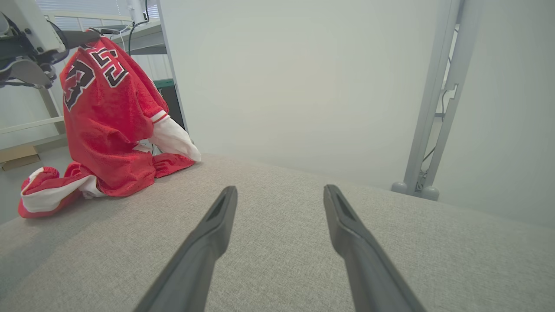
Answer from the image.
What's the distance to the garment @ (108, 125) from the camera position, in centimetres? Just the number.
31.8

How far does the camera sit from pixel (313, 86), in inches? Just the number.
24.9

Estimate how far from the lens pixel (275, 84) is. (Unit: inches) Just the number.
27.6

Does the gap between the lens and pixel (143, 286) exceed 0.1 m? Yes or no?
yes

